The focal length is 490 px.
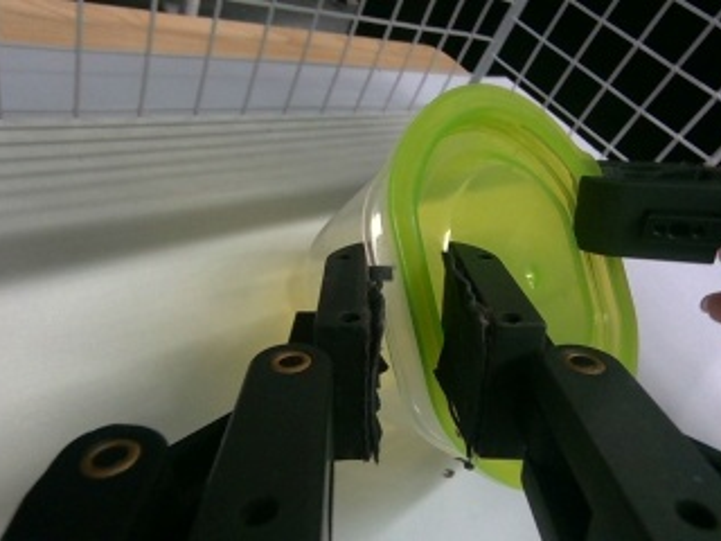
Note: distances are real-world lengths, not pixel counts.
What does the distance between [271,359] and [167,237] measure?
0.120 meters

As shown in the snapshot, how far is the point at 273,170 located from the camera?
0.224 m

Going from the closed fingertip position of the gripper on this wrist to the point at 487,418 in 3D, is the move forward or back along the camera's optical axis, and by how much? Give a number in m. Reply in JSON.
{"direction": "back", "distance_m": 0.035}

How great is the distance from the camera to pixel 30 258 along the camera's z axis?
14.7 cm

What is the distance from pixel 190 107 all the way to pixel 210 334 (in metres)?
0.130

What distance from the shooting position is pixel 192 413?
0.136 meters

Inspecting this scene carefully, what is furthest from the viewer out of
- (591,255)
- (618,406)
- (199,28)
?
(199,28)

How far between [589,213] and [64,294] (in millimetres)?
158

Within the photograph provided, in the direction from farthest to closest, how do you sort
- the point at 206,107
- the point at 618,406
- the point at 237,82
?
the point at 237,82 → the point at 206,107 → the point at 618,406

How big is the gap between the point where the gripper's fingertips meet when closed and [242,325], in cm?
7.0

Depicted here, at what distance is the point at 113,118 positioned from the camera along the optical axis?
206 millimetres

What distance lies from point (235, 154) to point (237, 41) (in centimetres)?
17.3

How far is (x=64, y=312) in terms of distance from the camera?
14.0 cm

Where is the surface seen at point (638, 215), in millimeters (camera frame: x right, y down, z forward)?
(80, -16, 140)

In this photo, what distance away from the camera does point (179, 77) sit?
0.818 ft

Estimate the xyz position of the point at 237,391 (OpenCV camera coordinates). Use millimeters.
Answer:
(-37, 36, 145)

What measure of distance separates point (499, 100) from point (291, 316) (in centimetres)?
9.9

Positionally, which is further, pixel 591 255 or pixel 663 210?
pixel 591 255

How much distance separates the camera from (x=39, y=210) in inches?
6.30

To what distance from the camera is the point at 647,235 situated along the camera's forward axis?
138 millimetres

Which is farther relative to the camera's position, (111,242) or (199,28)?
(199,28)

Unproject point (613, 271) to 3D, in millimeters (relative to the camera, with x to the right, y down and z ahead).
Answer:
(85, 0, 162)

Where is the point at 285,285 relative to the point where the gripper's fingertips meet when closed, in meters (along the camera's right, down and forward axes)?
(-0.038, -0.002, 0.067)

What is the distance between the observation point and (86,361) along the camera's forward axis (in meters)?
0.133

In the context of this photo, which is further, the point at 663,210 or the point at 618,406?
the point at 663,210

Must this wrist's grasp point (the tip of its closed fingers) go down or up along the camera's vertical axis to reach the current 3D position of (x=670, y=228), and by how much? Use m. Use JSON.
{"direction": "up", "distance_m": 0.020}

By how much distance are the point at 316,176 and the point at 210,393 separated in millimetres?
124
